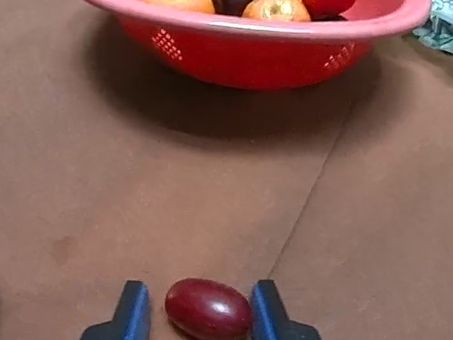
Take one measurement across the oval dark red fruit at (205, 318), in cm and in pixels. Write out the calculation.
True span ≈ 1.9 cm
Edge pixels: (198, 339), (218, 282)
Span in the image = √((218 − 198)² + (339 − 282)²) = 60 px
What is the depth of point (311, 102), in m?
0.189
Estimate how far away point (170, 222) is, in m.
0.148
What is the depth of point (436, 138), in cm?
17.6
